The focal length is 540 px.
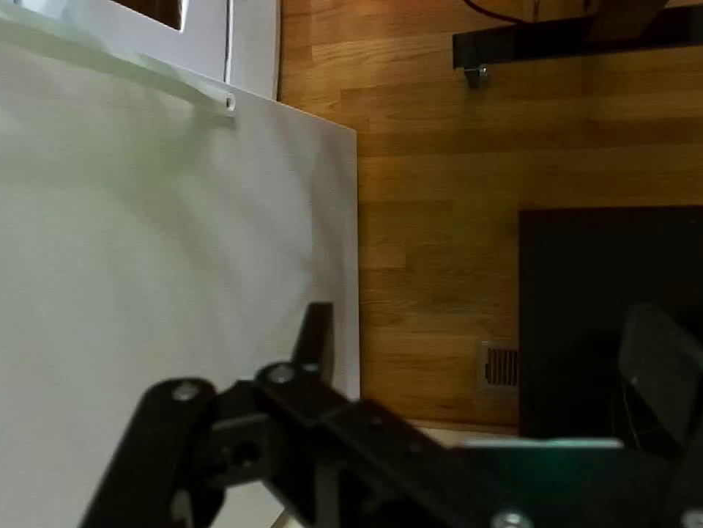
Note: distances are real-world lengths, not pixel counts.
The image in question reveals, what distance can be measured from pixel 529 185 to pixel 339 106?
53.7 centimetres

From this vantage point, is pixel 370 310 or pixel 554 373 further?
pixel 370 310

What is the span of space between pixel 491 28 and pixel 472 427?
1.002m

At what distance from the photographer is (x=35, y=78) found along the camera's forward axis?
20.35 inches

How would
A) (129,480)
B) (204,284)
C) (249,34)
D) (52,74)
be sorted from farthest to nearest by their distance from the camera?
1. (249,34)
2. (204,284)
3. (52,74)
4. (129,480)

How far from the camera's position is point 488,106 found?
51.38 inches

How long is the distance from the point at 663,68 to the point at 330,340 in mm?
1328

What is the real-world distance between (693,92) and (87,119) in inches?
47.67

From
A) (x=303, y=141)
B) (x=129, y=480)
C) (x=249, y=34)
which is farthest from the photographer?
(x=249, y=34)

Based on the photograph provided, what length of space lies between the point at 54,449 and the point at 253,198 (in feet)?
1.598

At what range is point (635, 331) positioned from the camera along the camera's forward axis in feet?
0.489

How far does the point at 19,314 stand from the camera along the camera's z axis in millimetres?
504

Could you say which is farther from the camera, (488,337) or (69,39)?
(488,337)

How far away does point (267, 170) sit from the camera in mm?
950

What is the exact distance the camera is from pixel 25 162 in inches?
20.02

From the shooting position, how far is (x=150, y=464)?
8.9 cm

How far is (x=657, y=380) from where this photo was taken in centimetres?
13.6

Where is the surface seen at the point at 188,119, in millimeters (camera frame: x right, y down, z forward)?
(-218, -194, 734)

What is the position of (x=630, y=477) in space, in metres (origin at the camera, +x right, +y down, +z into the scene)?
(0.046, 0.035, 0.087)

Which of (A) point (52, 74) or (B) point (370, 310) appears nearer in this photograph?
(A) point (52, 74)

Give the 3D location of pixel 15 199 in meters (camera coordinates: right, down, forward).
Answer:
(-0.303, -0.058, 0.501)

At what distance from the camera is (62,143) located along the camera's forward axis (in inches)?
21.49

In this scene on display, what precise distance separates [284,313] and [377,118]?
0.633m
